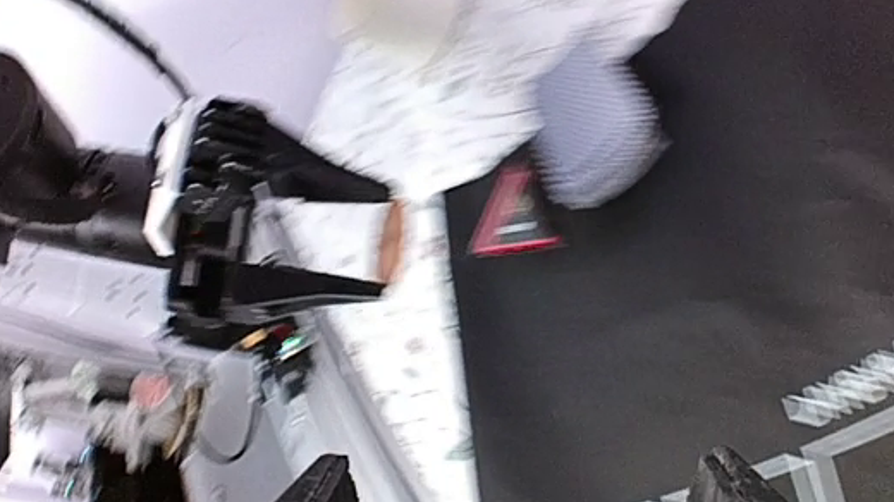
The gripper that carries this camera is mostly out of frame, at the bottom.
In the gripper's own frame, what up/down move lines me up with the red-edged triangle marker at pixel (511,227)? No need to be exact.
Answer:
Move the gripper 10 cm down.
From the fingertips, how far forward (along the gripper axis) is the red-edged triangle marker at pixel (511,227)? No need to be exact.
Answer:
Something like 27 cm.
